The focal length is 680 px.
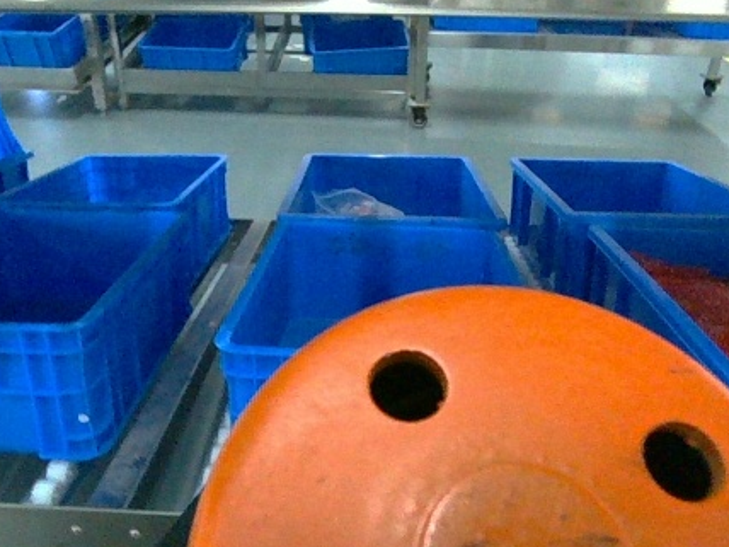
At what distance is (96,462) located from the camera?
748 mm

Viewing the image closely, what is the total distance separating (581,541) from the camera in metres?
0.071

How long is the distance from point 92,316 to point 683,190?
1164 millimetres

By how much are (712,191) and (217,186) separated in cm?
92.6

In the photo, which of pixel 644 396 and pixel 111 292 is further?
pixel 111 292

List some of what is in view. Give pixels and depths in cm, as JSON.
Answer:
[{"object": "round orange cap", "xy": [533, 513], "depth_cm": 7.2}]

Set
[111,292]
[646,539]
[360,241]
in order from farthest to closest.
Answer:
[360,241], [111,292], [646,539]

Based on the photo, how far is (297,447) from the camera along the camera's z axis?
78mm

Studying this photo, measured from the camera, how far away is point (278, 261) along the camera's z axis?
0.918 metres

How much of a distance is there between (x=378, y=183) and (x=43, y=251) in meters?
0.683

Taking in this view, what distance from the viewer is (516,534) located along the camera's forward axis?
0.071m

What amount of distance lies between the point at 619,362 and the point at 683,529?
0.020m

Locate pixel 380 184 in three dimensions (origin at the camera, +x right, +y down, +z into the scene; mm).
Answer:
(33, -186, 1453)

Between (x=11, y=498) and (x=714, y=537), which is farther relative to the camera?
(x=11, y=498)

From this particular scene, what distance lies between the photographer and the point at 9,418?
2.265 ft

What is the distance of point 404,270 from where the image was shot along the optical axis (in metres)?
1.019

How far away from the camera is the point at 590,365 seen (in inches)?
3.29

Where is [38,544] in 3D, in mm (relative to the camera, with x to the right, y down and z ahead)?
(-312, 260, 635)
